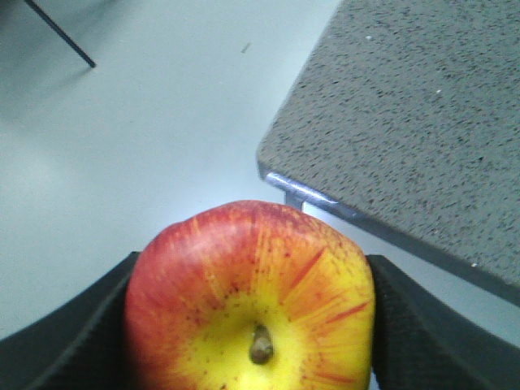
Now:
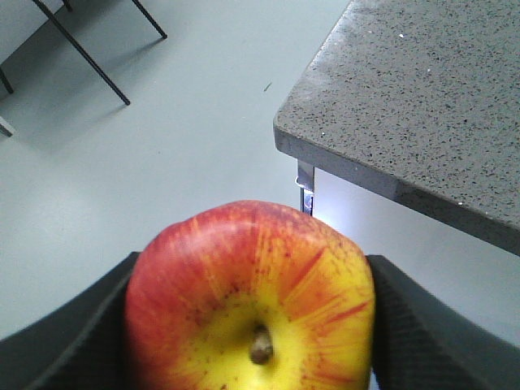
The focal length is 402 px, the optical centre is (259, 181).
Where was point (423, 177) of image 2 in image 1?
[432, 231]
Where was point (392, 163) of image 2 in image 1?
[396, 213]
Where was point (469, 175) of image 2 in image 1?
[484, 229]
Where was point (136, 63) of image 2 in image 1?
[100, 19]
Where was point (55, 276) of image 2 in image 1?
[26, 257]
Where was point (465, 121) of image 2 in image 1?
[480, 159]
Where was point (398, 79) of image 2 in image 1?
[403, 102]
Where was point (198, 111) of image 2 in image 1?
[171, 76]
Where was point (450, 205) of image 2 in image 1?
[461, 265]
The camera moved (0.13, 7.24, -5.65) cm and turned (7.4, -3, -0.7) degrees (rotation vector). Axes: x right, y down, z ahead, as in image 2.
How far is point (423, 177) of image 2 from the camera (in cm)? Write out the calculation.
Same point in image 1: (432, 231)
Lens distortion: small
Without the rotation = (432, 231) rotated by (-7.4, 3, 0.7) degrees = (461, 289)
Shift in y = 289 - 177 = 112 px
Pixels from centre = 289 - 181 = 108 px
Depth = (focal length × move down - pixels from centre × move ahead) / shift = (402 × 7.24 - 108 × (-5.65)) / 112 = (2910.48 - (-610.2)) / 112 = 3520.68 / 112 = 31.4 cm
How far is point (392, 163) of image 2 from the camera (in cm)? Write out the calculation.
Same point in image 1: (396, 213)
Lens distortion: small
Without the rotation = (396, 213) rotated by (-7.4, 3, 0.7) degrees = (422, 269)
Shift in y = 269 - 163 = 106 px
Pixels from centre = 269 - 181 = 88 px
Depth = (focal length × move down - pixels from centre × move ahead) / shift = (402 × 7.24 - 88 × (-5.65)) / 106 = (2910.48 - (-497.2)) / 106 = 3407.68 / 106 = 32.1 cm
